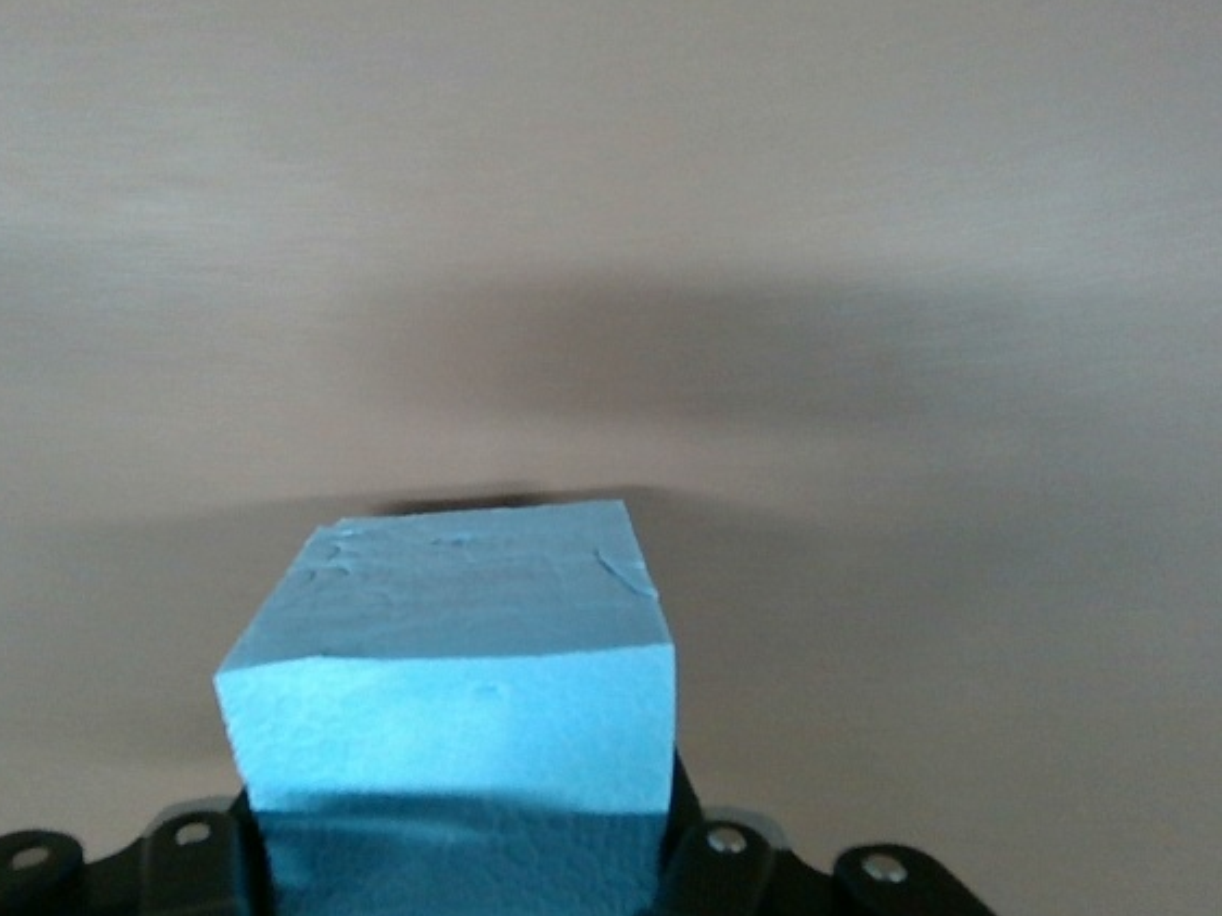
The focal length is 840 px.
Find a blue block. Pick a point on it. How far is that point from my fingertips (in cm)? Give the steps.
Where the fingertips would meet: pixel (481, 791), depth ≈ 16.4 cm
Blue block: pixel (448, 693), depth ≈ 10.8 cm
Forward = object depth - fingertip depth = 10.8 - 16.4 = -5.6 cm
Right of the fingertips ≈ -0.1 cm
Down from the fingertips ≈ -3.4 cm
Total distance = √(forward² + right² + down²) = √((-5.6)² + (-0.1)² + (-3.4)²) = 6.6 cm
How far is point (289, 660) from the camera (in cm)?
10.6
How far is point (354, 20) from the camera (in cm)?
17.0
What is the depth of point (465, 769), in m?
0.112
